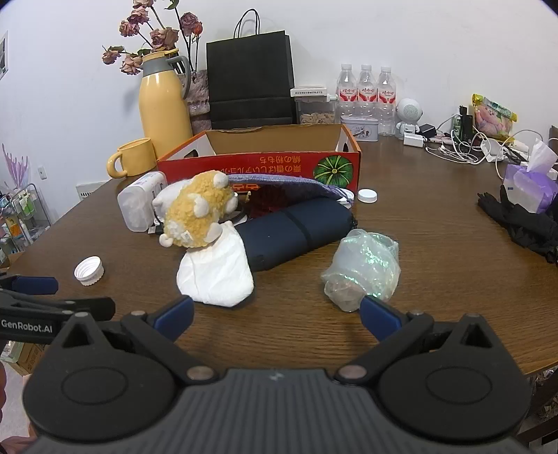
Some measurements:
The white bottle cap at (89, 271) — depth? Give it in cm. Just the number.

25.4

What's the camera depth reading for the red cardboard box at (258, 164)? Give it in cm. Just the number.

37.8

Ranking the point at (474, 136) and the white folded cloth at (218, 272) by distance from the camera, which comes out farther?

point at (474, 136)

